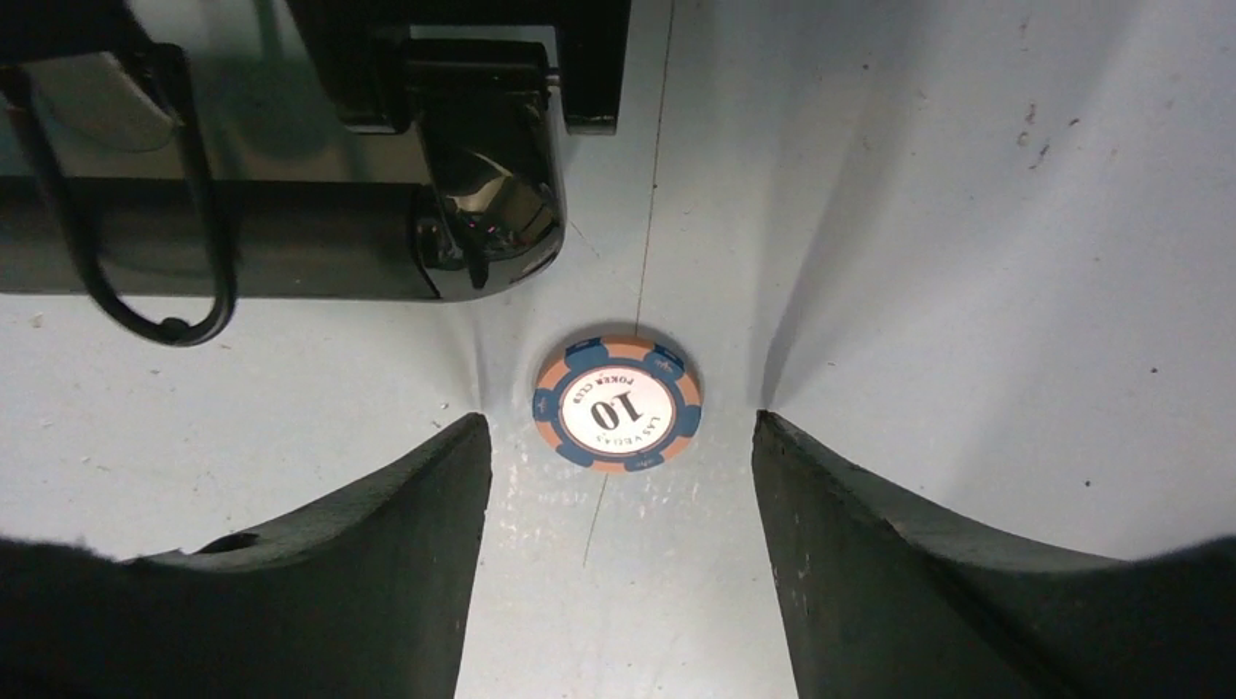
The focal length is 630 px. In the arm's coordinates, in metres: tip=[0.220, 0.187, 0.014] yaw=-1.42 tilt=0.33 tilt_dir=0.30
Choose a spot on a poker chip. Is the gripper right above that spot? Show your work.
Poker chip: at (615, 399)
Spot straight below the gripper: (621, 414)
Gap right in the picture ≈ -0.001 m
Gap up in the picture ≈ 0.004 m
Picture right, in the arm's axes = (cos(yaw), sin(yaw)) = (cos(-1.42), sin(-1.42)) = (0.150, -0.989)
Picture up, in the arm's axes = (-sin(yaw), cos(yaw)) = (0.989, 0.150)
Move = gap right × picture right + gap up × picture up = -0.001 × (0.150, -0.989) + 0.004 × (0.989, 0.150) = (0.004, 0.002) m
New position = tip + move = (0.220, 0.187) + (0.004, 0.002) = (0.224, 0.189) m
Distance to move = √(0.004² + 0.002²) = 0.004 m
Lined up (within 0.02 m)? 0.004 < 0.02, so yes
